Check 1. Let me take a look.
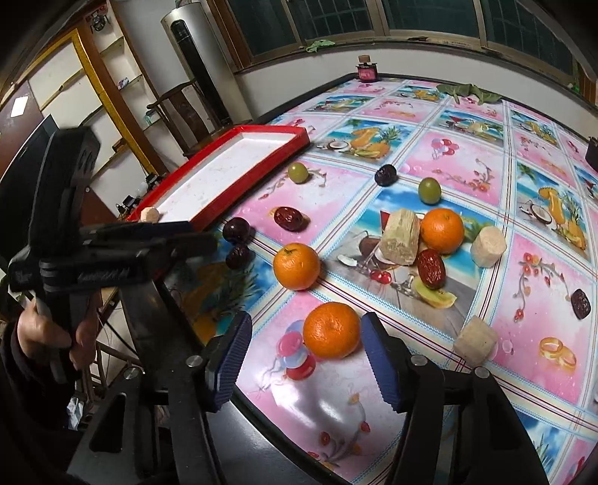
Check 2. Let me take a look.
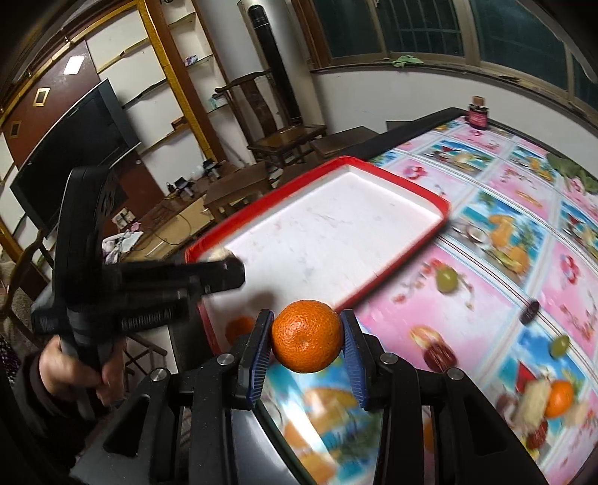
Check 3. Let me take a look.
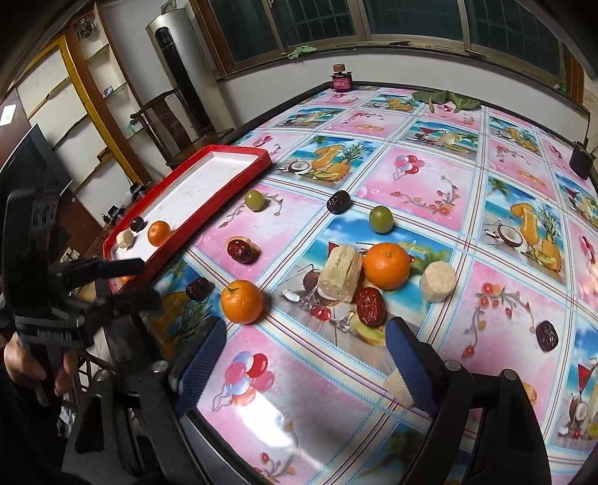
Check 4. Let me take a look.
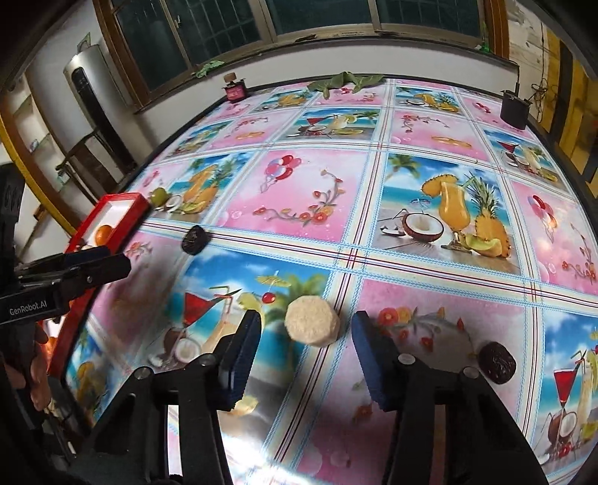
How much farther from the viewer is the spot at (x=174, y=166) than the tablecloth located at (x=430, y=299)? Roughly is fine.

The additional distance from the camera to the spot at (x=174, y=166), beyond the tablecloth located at (x=430, y=299), is 211 mm.

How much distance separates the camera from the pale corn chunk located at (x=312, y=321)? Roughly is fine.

The camera is separated from the pale corn chunk located at (x=312, y=321) by 111 mm.

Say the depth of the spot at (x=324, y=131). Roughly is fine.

Along the camera's viewing axis, the spot at (x=324, y=131) is 274 mm out.

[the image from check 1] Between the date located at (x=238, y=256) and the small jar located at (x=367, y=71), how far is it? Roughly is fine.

A string stretched from the small jar located at (x=367, y=71) to the date located at (x=238, y=256) would measure 652 mm.

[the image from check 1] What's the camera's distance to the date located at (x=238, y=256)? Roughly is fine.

The range from the camera to the date located at (x=238, y=256) is 207 mm.

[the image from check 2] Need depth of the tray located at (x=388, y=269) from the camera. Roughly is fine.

Measured from the camera, the tray located at (x=388, y=269) is 203 mm away.

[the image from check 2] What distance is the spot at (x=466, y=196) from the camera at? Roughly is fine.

The spot at (x=466, y=196) appears at a camera distance of 267 mm.

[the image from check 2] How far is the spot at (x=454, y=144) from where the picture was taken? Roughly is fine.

The spot at (x=454, y=144) lies at roughly 367 mm from the camera.

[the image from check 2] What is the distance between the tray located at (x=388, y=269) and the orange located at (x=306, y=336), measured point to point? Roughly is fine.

The tray located at (x=388, y=269) and the orange located at (x=306, y=336) are 132 mm apart.

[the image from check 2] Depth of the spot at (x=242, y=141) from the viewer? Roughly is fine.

In camera coordinates, the spot at (x=242, y=141) has a depth of 1816 mm.

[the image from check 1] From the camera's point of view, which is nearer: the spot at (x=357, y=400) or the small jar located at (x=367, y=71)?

From the camera's viewpoint, the closer of the spot at (x=357, y=400) and the small jar located at (x=367, y=71) is the spot at (x=357, y=400).

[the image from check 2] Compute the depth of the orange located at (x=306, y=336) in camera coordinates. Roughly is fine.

The distance between the lens and the orange located at (x=306, y=336) is 99 mm.

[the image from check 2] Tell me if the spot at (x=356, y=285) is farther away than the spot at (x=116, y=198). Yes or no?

no

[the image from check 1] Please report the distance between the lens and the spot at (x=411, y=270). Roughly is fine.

From where the picture was taken, the spot at (x=411, y=270) is about 167 mm away.

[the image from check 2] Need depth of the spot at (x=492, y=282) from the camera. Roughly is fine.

The estimated depth of the spot at (x=492, y=282) from the camera is 181 mm.

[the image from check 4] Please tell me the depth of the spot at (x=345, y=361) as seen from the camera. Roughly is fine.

The spot at (x=345, y=361) appears at a camera distance of 120 mm.

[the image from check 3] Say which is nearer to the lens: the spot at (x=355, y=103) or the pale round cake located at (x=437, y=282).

Out of the spot at (x=355, y=103) and the pale round cake located at (x=437, y=282), closest to the camera is the pale round cake located at (x=437, y=282).

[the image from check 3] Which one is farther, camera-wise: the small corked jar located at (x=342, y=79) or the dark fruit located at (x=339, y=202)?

Between the small corked jar located at (x=342, y=79) and the dark fruit located at (x=339, y=202), the more distant from the lens is the small corked jar.

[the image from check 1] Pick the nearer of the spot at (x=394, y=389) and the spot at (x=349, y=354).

Of the spot at (x=349, y=354) and the spot at (x=394, y=389), the one nearer the lens is the spot at (x=394, y=389).

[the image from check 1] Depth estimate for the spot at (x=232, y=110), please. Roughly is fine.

The spot at (x=232, y=110) lies at roughly 1676 mm from the camera.

